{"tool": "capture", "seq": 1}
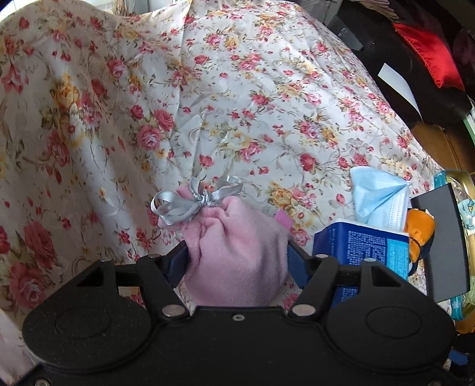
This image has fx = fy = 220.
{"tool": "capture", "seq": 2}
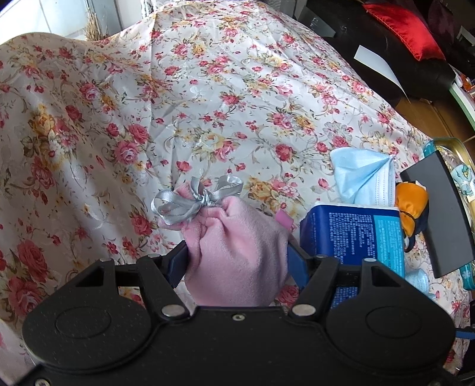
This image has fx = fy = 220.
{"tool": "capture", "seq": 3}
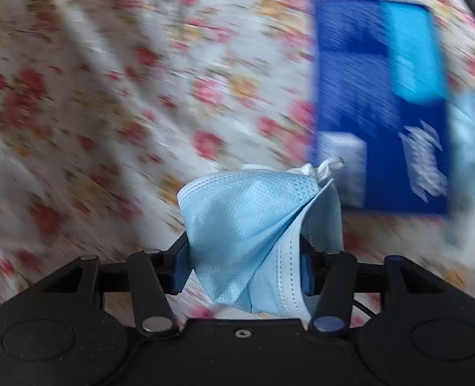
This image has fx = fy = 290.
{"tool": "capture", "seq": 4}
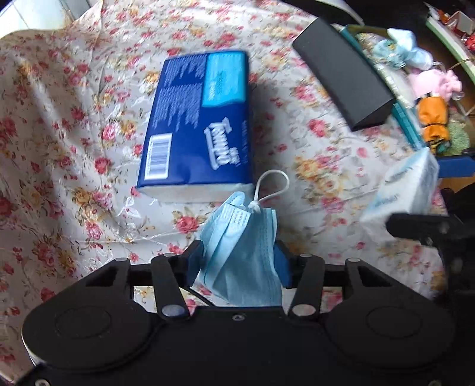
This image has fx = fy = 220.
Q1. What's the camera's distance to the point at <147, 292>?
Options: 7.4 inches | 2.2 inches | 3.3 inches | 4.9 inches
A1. 7.4 inches

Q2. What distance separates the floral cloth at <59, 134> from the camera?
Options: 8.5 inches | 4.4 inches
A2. 8.5 inches

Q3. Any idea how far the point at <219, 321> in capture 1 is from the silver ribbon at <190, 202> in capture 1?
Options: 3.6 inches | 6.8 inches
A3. 3.6 inches

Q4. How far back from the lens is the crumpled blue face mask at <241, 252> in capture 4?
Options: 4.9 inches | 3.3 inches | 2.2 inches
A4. 4.9 inches

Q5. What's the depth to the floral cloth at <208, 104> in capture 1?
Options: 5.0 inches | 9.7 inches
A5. 9.7 inches

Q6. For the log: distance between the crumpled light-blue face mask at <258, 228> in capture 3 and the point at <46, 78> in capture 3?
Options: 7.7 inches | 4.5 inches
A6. 7.7 inches

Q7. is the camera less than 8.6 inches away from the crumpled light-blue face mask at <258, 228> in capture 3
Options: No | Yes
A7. Yes

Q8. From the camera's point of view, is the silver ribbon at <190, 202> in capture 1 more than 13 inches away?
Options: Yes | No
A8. No

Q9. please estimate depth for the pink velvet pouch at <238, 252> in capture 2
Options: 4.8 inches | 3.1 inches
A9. 4.8 inches

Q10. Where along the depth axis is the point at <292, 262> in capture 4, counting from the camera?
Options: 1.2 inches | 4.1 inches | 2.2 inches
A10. 4.1 inches

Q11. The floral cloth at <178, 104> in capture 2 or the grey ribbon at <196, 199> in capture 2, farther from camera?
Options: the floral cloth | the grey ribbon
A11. the floral cloth

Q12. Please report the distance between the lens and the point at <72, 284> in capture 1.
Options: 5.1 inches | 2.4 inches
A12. 2.4 inches

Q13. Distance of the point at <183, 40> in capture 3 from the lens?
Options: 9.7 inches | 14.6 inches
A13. 9.7 inches

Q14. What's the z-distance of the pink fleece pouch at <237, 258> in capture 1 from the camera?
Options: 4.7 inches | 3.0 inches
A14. 4.7 inches

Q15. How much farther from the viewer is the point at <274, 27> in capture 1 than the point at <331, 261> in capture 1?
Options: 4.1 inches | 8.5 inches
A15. 8.5 inches

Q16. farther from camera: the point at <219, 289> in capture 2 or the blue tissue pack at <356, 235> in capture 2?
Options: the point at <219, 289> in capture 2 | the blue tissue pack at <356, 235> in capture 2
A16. the blue tissue pack at <356, 235> in capture 2

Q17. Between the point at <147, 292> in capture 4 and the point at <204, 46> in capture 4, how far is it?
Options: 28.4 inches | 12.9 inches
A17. 12.9 inches

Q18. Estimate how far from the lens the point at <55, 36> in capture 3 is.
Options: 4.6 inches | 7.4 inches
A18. 7.4 inches

